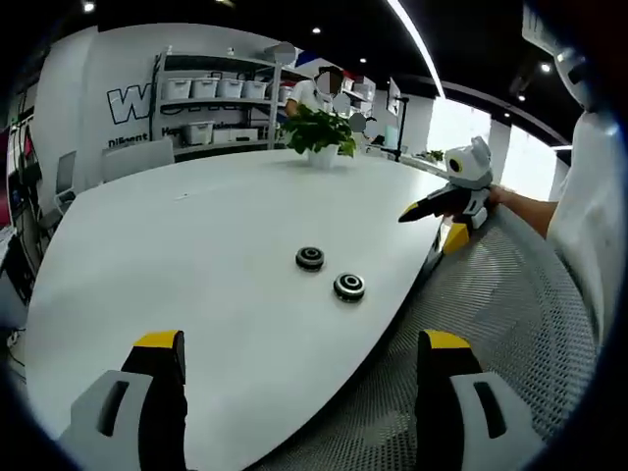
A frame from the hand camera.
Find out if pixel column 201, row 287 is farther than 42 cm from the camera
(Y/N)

N

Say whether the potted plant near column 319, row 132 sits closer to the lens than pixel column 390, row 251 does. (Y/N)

N

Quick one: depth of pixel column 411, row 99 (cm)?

approximately 435.3 cm

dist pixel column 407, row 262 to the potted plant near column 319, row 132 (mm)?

approximately 724 mm

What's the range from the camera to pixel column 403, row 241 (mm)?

approximately 428 mm

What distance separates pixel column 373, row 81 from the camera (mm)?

approximately 4253 mm

